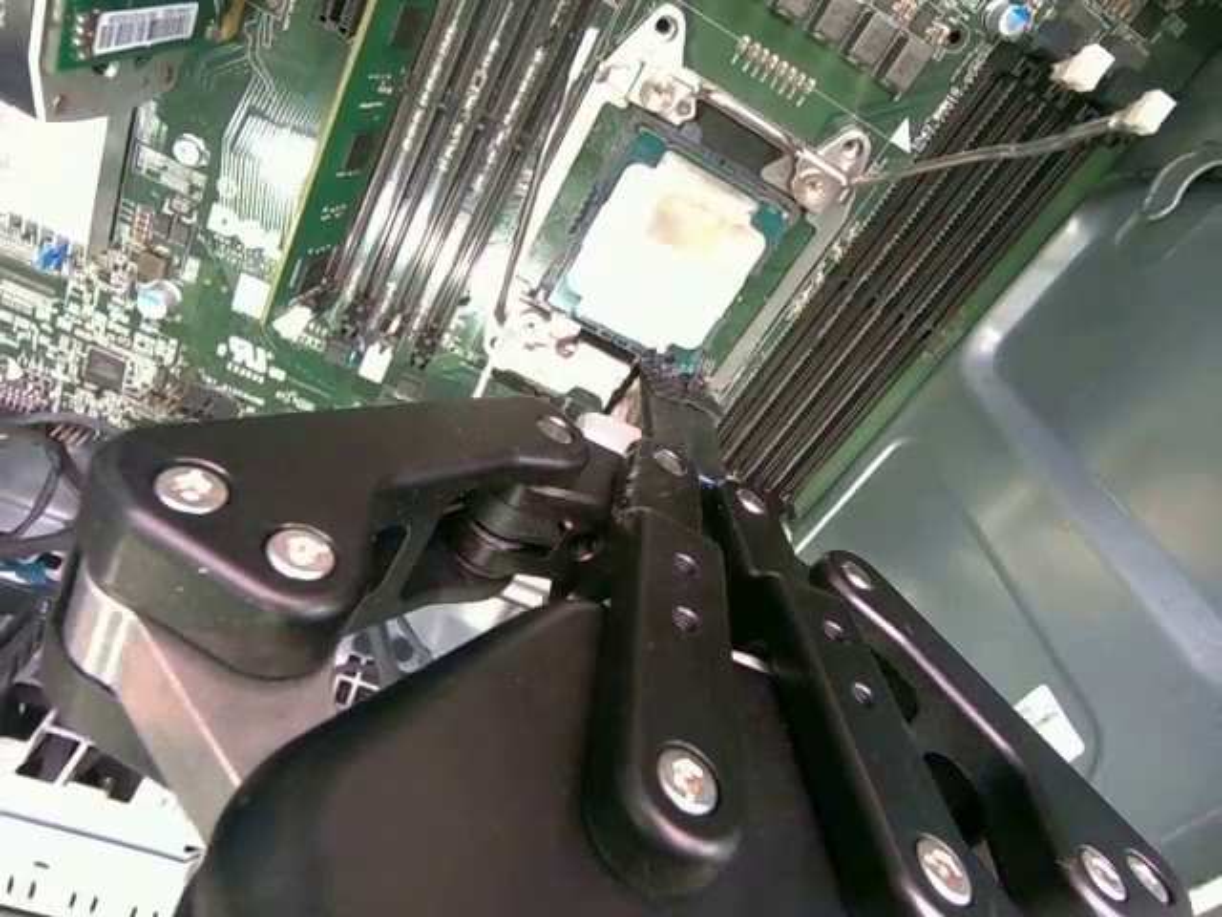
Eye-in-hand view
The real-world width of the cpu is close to 4 cm.
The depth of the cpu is 20 cm.
